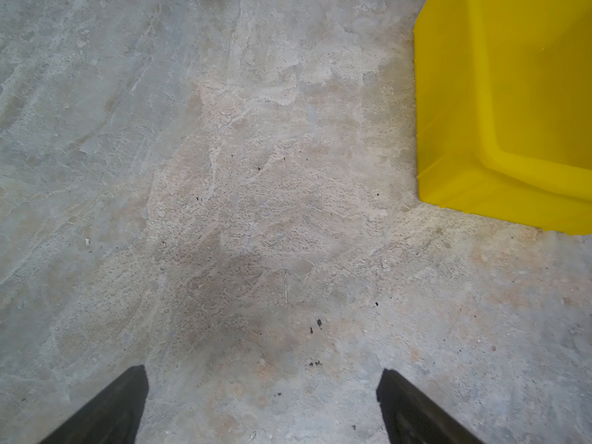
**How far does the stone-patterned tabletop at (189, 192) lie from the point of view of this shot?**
approx. 19.6 cm

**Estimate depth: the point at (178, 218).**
approx. 18.8 cm

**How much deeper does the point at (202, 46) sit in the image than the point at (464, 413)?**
approx. 5.4 cm

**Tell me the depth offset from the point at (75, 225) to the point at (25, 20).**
approx. 4.4 cm

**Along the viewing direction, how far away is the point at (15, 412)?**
approx. 13.0 cm

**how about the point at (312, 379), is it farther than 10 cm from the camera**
yes

